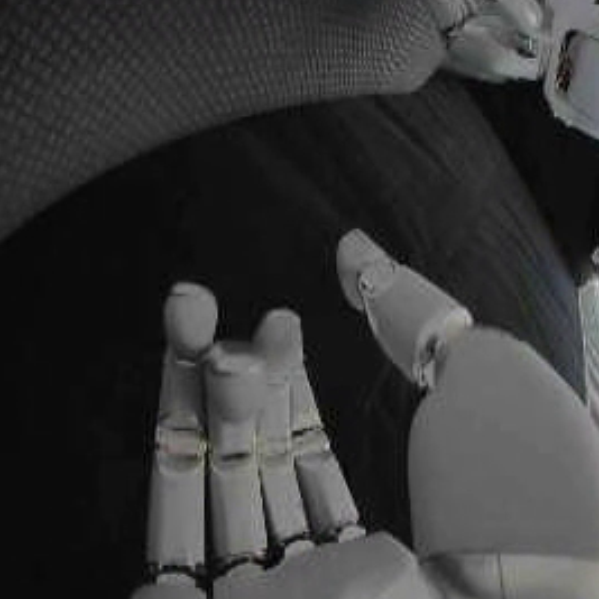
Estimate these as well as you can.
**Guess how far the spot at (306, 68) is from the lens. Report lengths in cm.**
33.5 centimetres

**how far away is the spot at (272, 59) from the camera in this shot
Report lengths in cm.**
28.2 centimetres

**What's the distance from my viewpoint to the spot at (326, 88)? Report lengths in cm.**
40.6 centimetres

